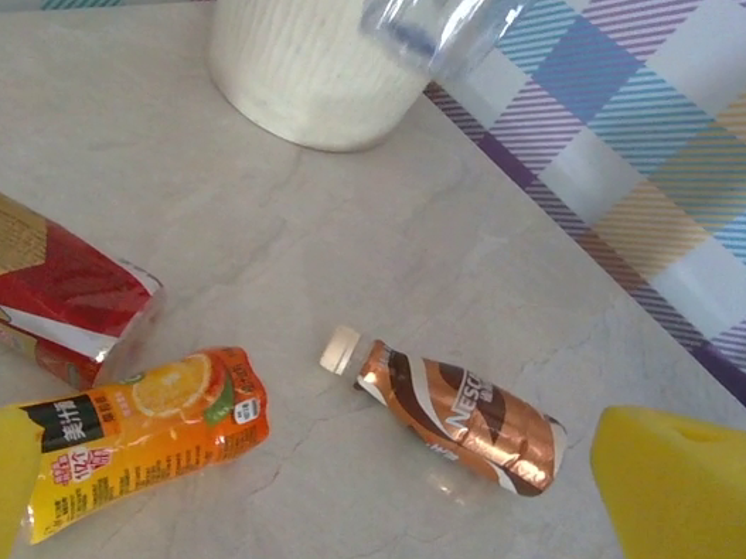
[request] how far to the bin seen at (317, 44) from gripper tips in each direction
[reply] 0.3 inches to the right, 0.3 inches up and 16.0 inches forward
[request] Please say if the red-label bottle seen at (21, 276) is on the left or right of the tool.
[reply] left
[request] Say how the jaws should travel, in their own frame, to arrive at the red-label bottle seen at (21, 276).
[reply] 5.9 inches to the left, 3.0 inches down and 7.0 inches forward
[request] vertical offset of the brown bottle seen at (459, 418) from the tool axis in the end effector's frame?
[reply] 7.4 inches down
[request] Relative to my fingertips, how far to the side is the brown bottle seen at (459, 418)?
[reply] 3.7 inches to the right
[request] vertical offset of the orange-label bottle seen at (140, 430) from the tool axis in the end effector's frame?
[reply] 5.1 inches down
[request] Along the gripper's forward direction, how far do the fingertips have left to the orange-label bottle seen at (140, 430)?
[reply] 5.0 inches
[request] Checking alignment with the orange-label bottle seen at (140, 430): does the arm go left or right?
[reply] left
